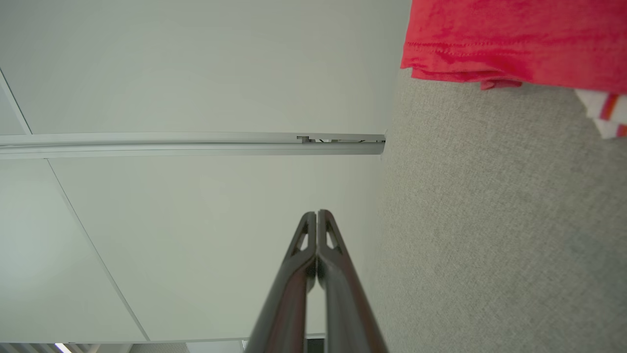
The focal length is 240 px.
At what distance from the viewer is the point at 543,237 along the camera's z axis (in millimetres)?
130

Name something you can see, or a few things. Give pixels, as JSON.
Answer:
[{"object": "garment", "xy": [514, 39]}]

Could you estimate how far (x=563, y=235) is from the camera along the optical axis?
0.120m

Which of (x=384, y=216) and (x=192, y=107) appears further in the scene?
(x=192, y=107)

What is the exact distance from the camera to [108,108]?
578 millimetres

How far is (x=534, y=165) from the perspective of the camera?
0.137 m

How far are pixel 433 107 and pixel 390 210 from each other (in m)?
0.154

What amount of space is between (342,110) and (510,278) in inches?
21.71

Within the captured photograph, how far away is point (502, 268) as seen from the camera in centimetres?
15.5

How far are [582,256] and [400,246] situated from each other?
202 mm

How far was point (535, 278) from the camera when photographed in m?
0.133

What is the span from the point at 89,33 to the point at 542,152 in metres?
0.798

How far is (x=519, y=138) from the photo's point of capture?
0.147 meters

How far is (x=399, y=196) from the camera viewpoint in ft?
1.054

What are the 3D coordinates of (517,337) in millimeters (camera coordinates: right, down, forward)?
(125, 87, 141)

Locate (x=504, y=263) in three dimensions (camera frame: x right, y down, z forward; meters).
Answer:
(0.124, 0.044, 0.153)

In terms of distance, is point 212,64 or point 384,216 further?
point 212,64

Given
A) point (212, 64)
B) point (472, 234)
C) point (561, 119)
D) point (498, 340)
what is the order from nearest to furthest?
point (561, 119) < point (498, 340) < point (472, 234) < point (212, 64)
